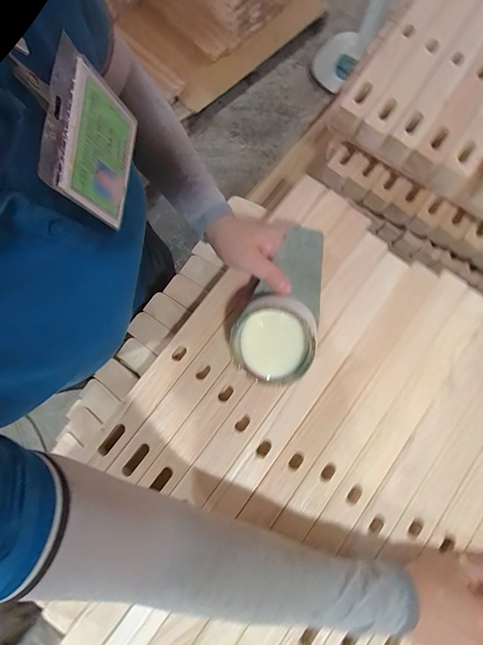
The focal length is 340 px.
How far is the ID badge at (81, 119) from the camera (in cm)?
24.9
